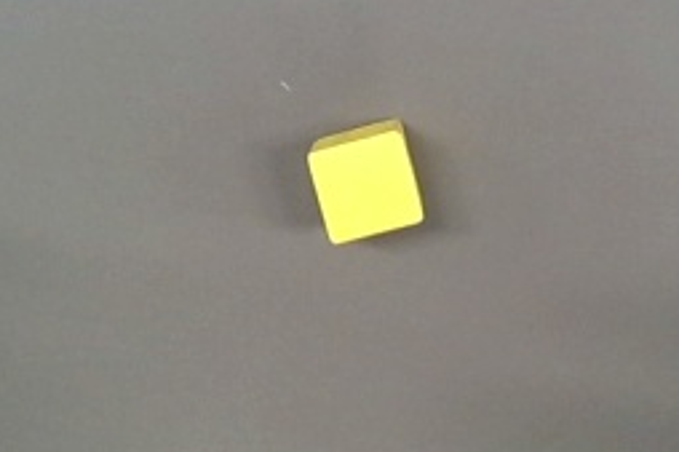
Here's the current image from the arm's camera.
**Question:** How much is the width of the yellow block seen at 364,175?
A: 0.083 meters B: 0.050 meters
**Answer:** B

